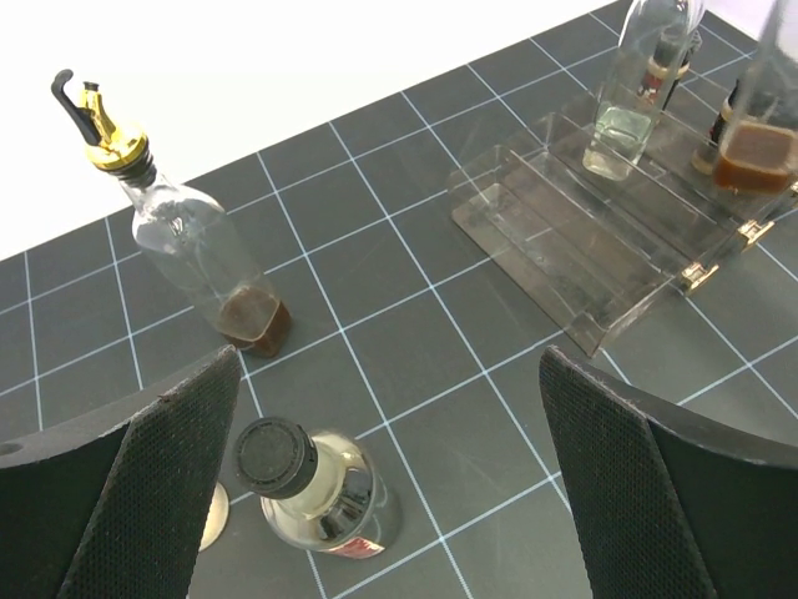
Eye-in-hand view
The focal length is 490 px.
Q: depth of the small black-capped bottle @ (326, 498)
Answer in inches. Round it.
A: 9 inches
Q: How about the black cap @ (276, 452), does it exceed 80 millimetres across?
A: no
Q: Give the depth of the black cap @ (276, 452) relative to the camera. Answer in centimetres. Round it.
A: 20 centimetres
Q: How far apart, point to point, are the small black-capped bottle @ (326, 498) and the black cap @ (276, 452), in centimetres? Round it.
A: 5 centimetres
